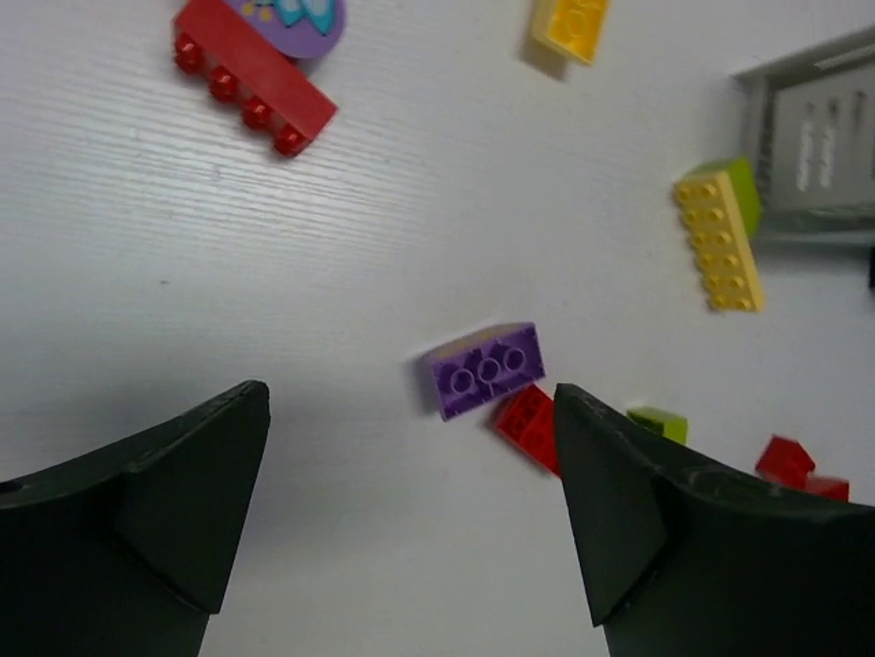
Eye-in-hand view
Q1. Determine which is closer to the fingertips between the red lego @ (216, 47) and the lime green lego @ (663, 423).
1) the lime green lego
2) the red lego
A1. 2) the red lego

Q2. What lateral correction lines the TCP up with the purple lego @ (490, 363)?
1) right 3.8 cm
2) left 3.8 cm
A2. 1) right 3.8 cm

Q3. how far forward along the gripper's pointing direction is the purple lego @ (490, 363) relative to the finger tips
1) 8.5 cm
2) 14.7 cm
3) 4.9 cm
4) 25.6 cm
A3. 1) 8.5 cm

